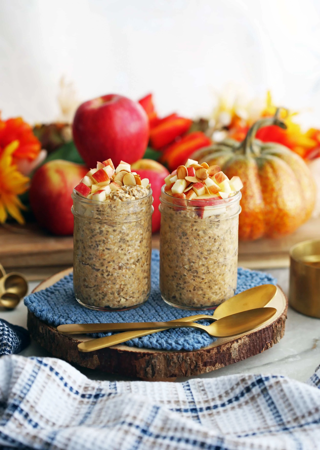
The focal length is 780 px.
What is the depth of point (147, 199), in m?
0.631
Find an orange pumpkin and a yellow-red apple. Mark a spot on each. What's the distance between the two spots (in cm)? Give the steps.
Orange pumpkin: pixel (265, 182), depth ≈ 81.2 cm
Yellow-red apple: pixel (110, 129), depth ≈ 80.6 cm
Offset across the image ≈ 17.1 cm
Depth offset = 81.2 − 80.6 = 0.6 cm
Distance = √(offset across the image² + depth offset²) = √(17.1² + 0.6²) = 17.1 cm
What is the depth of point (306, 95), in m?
1.178
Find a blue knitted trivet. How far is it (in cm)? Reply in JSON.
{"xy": [150, 311], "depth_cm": 64.6}
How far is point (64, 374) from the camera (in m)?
0.572
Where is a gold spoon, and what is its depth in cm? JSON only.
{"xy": [220, 311], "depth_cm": 63.9}
